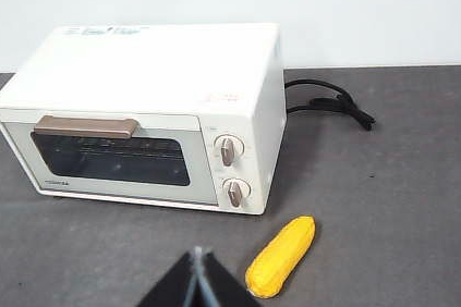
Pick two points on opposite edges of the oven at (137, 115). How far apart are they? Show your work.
True size ~ 26.2 cm
Edges: (136, 26), (138, 202)
Apparent size = sqrt((138 - 136)**2 + (202 - 26)**2) = 176 px
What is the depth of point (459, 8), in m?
0.807
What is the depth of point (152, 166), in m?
0.661
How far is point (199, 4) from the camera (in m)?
0.903
